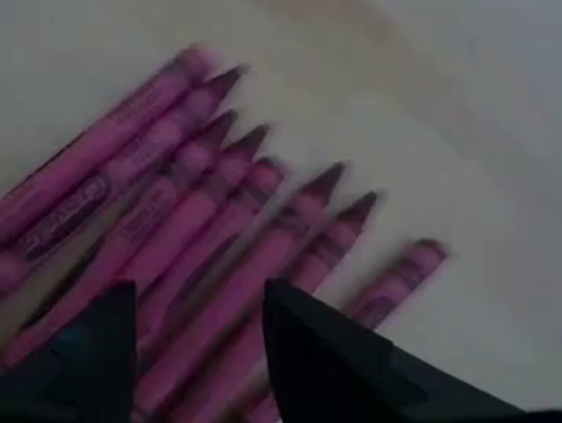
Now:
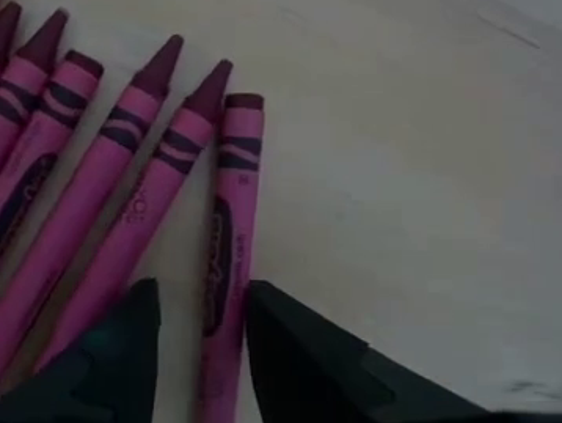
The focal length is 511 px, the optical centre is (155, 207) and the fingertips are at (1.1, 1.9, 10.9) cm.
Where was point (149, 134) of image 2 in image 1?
[307, 234]
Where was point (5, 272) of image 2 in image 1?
[179, 318]
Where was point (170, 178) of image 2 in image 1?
[320, 272]
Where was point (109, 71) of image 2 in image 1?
[287, 179]
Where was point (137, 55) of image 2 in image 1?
[310, 171]
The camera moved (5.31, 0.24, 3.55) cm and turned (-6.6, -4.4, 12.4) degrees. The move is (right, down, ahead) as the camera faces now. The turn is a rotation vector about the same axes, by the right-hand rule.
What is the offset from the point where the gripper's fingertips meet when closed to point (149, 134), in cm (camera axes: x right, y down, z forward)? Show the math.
Match in image 1: (307, 234)
Lens distortion: small
Without the rotation = (307, 234) rotated by (6.6, 4.4, -12.4) degrees = (347, 137)
Shift in x = 347 − 149 = 198 px
Pixels from centre = 347 − 155 = 192 px
Depth = (focal length × move right − pixels from centre × move ahead) ÷ shift = (511 × 5.31 − 192 × 3.55) ÷ 198 = (2713.41 − 681.6) ÷ 198 = 2031.81 ÷ 198 = 10.3 cm
Right of the camera = (x − centre x) × depth ÷ focal length = (149 − 155) × 10.3 ÷ 511 = -0.1 cm
Down from the camera = (y − centre y) × depth ÷ focal length = (134 − 207) × 10.3 ÷ 511 = -1.5 cm
From the fingertips = (right, down, depth) − fingertips = (-0.1, -1.5, 10.3) − (1.1, 1.9, 10.9) = (-1.2, -3.4, -0.6) cm
Would closing now pinch that exact spot? no
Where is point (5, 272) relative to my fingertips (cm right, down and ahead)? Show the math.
Match in image 1: (179, 318)
Lens distortion: small
Without the rotation = (179, 318) rotated by (6.6, 4.4, -12.4) degrees = (234, 247)
Shift in x = 234 − 5 = 229 px
Pixels from centre = 234 − 155 = 79 px
Depth = (focal length × move right − pixels from centre × move ahead) ÷ shift = (511 × 5.31 − 79 × 3.55) ÷ 229 = (2713.41 − 280.45) ÷ 229 = 2432.96 ÷ 229 = 10.6 cm
Right of the camera = (x − centre x) × depth ÷ focal length = (5 − 155) × 10.6 ÷ 511 = -3.1 cm
Down from the camera = (y − centre y) × depth ÷ focal length = (272 − 207) × 10.6 ÷ 511 = 1.3 cm
From the fingertips = (right, down, depth) − fingertips = (-3.1, 1.3, 10.6) − (1.1, 1.9, 10.9) = (-4.2, -0.6, -0.3) cm
Would closing now pinch that exact spot? maybe
